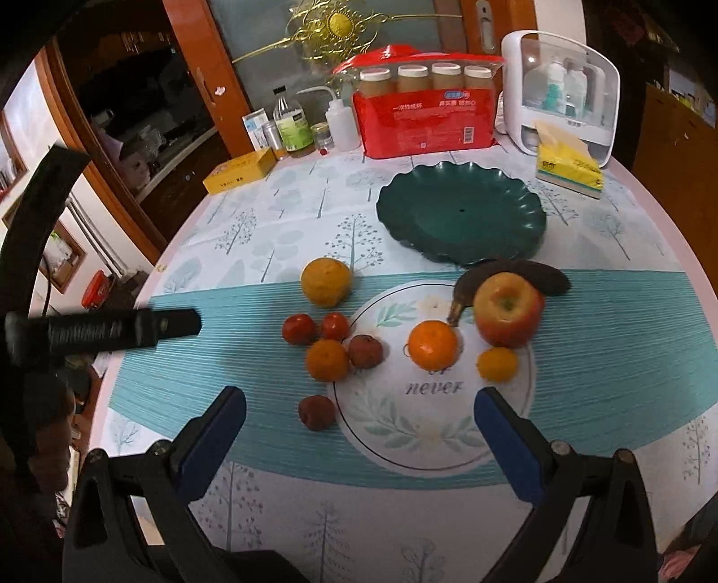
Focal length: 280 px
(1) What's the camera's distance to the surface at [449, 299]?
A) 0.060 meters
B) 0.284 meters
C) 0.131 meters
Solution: B) 0.284 meters
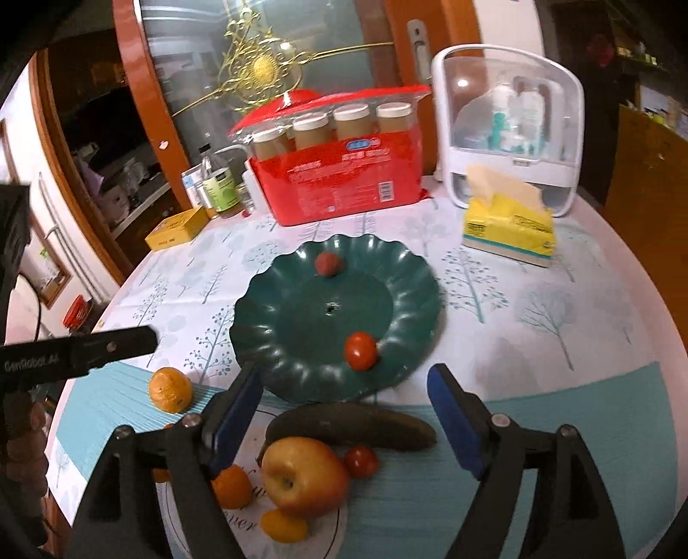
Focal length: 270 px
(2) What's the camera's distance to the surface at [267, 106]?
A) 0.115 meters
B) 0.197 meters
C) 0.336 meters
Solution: C) 0.336 meters
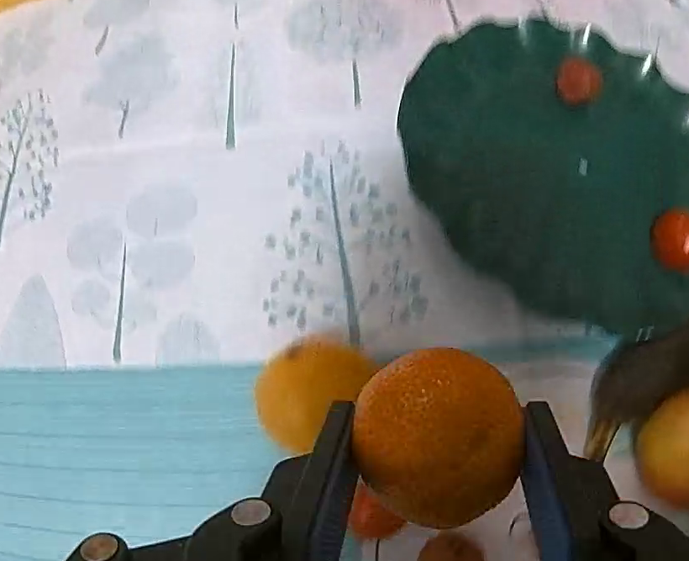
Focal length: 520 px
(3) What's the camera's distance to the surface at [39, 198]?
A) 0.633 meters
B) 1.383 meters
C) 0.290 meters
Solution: C) 0.290 meters
